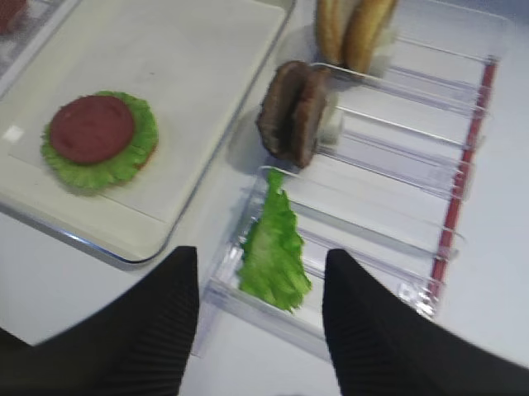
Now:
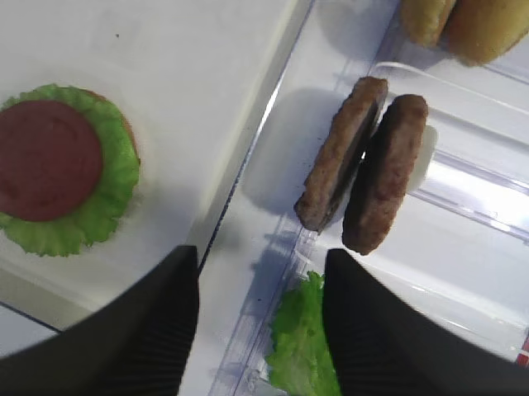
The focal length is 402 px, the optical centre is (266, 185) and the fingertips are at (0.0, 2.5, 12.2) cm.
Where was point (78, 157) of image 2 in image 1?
[119, 127]
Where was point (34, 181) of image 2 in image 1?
[86, 139]
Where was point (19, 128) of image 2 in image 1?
[83, 109]
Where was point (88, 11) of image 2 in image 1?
[136, 61]
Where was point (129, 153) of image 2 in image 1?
[152, 127]
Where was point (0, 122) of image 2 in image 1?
[71, 107]
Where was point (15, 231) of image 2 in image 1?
[64, 173]
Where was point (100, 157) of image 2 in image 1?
[133, 127]
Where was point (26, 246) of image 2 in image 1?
[70, 181]
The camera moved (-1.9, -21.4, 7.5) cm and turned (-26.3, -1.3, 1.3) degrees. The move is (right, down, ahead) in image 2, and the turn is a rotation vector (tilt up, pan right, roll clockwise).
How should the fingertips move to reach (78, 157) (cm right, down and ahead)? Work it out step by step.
In image 1: (119, 127)
Lens distortion: small
With the camera's turn undone = (119, 127) rotated by (26.3, 1.3, -1.3) degrees = (98, -85)
Shift in y = -85 - 157 = -242 px
Pixels from centre = -85 - 185 = -270 px
Depth = (focal length * move down - pixels from centre * move ahead) / shift = (402 * (-21.4) - (-270) * 7.5) / (-242) = (-8602.8 - (-2025)) / (-242) = -6577.8 / (-242) = 27.2 cm
Right of the camera = (x - centre x) * depth / focal length = (78 - 266) * 27.2 / 402 = -12.7 cm
Down from the camera = (y - centre y) * depth / focal length = (157 - 185) * 27.2 / 402 = -1.9 cm
From the fingertips = (right, down, depth) - fingertips = (-12.7, -1.9, 27.2) - (0.0, 2.5, 12.2) = (-12.7, -4.4, 15.0) cm
Would closing now pinch that exact spot? no
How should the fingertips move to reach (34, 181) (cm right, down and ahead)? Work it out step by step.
In image 1: (86, 139)
Lens distortion: small
With the camera's turn undone = (86, 139) rotated by (26.3, 1.3, -1.3) degrees = (63, -67)
Shift in y = -67 - 181 = -248 px
Pixels from centre = -67 - 185 = -252 px
Depth = (focal length * move down - pixels from centre * move ahead) / shift = (402 * (-21.4) - (-252) * 7.5) / (-248) = (-8602.8 - (-1890)) / (-248) = -6712.8 / (-248) = 27.1 cm
Right of the camera = (x - centre x) * depth / focal length = (34 - 266) * 27.1 / 402 = -15.6 cm
Down from the camera = (y - centre y) * depth / focal length = (181 - 185) * 27.1 / 402 = -0.3 cm
From the fingertips = (right, down, depth) - fingertips = (-15.6, -0.3, 27.1) - (0.0, 2.5, 12.2) = (-15.6, -2.8, 14.9) cm
Would closing now pinch that exact spot? no
